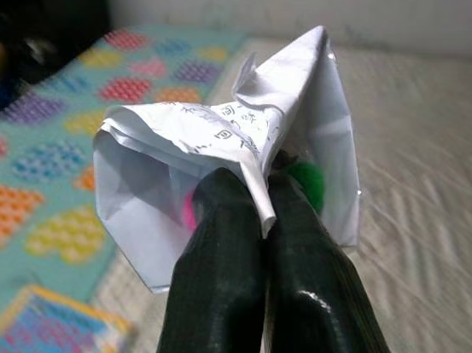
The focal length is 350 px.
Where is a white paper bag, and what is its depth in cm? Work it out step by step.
Location: (156, 148)
Edge pixels: (95, 192), (352, 131)
Apparent size = sqrt((352 - 95)^2 + (192 - 131)^2) = 264 px
Real size ≈ 9.0 cm
Distance from the camera = focal length * real size / apparent size = 350 * 9.0 / 264 = 11.9 cm
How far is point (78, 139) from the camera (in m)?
0.79
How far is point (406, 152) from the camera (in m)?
0.76
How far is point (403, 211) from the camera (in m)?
0.62
